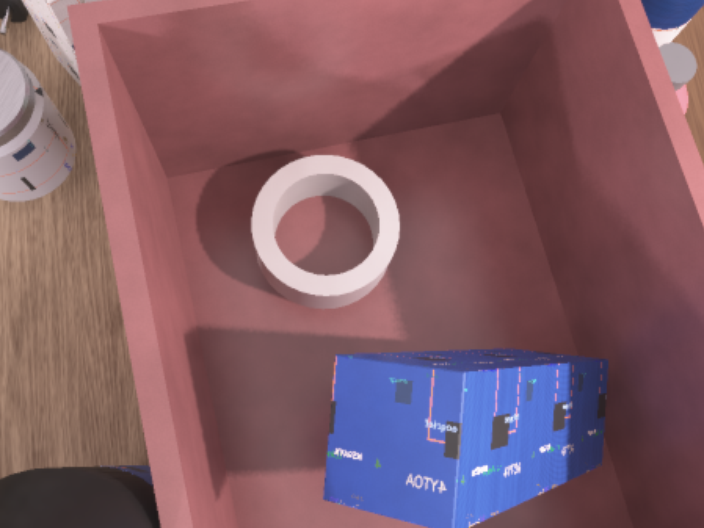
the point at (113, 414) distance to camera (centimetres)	55.3
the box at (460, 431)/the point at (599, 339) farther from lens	point at (599, 339)
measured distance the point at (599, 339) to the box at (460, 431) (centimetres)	23.3
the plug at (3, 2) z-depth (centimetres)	59.3
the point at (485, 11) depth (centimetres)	46.2
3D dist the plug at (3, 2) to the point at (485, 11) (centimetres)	37.2
